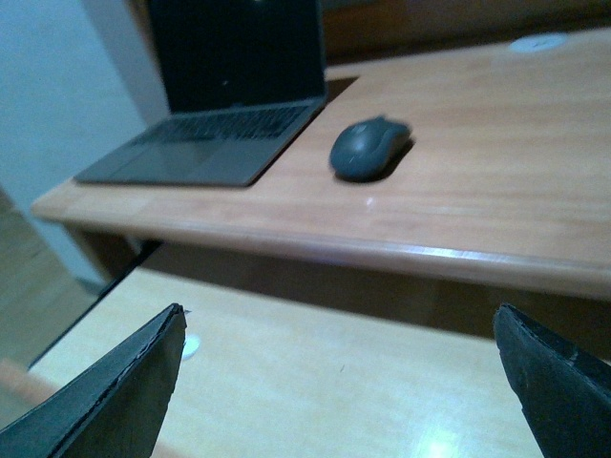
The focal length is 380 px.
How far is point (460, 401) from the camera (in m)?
0.234
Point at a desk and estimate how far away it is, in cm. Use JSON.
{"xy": [496, 191], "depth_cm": 26.5}
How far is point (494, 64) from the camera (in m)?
0.445
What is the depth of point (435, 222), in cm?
26.0
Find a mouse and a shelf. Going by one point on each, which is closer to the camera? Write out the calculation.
Mouse: at (368, 147), depth ≈ 30.4 cm
Shelf: at (315, 373), depth ≈ 27.6 cm
Compare the depths: 27.6 < 30.4
Closer: shelf
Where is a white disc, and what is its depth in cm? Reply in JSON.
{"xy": [537, 43], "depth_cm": 46.7}
